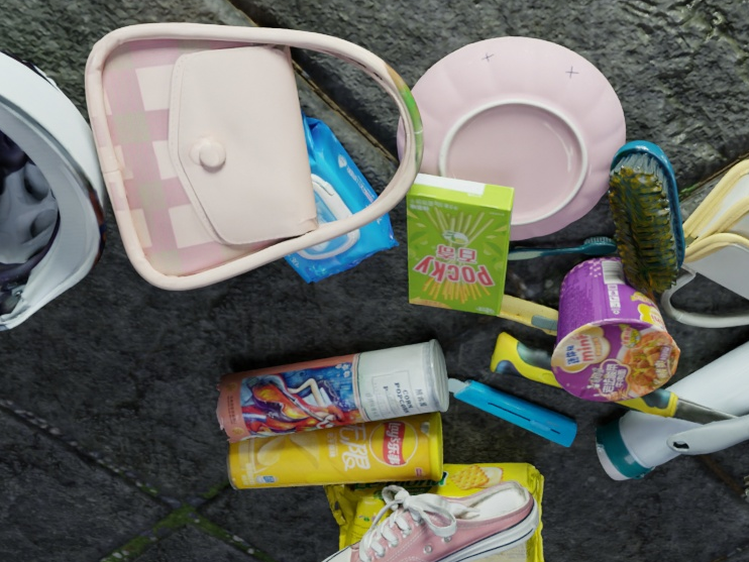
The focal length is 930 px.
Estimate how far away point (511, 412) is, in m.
0.958
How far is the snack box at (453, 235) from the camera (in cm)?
79.6
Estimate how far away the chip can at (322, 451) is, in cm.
95.5
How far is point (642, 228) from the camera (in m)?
0.760
